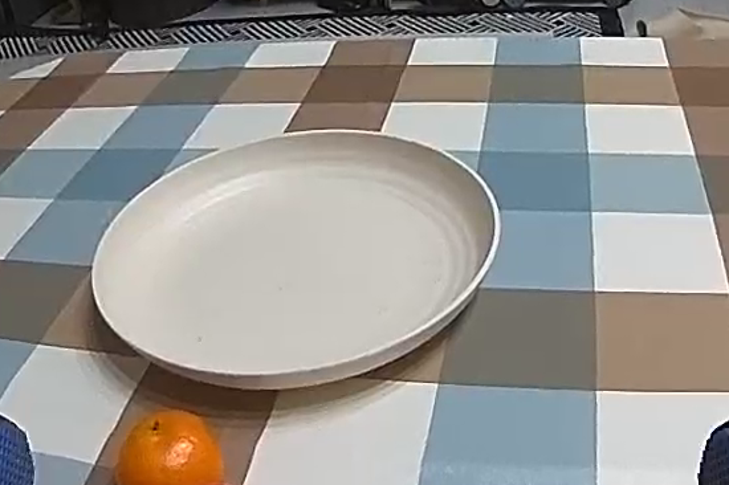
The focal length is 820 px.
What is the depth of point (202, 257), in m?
0.432
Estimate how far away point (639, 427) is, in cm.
31.0
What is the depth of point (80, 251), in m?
0.456
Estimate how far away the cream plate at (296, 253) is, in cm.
40.2
